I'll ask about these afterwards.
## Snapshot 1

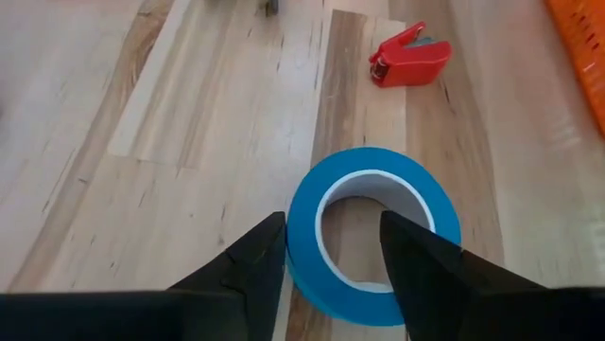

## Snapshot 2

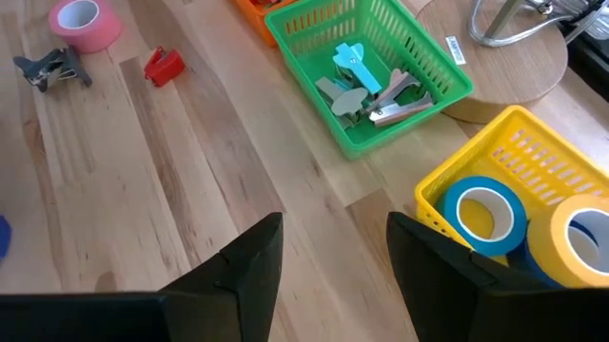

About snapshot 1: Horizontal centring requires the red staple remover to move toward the left.
